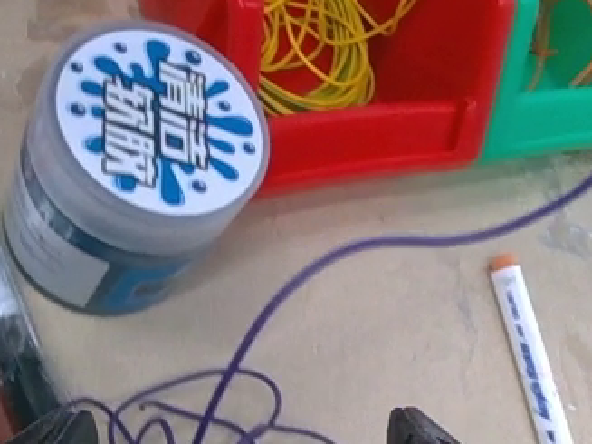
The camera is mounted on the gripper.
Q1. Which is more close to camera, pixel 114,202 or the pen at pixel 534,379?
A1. pixel 114,202

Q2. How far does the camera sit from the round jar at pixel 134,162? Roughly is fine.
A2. about 20 cm

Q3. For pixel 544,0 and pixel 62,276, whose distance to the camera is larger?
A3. pixel 544,0

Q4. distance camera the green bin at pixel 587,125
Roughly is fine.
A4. about 36 cm

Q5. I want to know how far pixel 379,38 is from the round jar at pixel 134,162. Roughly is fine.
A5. about 18 cm

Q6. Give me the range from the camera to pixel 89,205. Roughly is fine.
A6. about 20 cm

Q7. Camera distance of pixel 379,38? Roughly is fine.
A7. about 35 cm

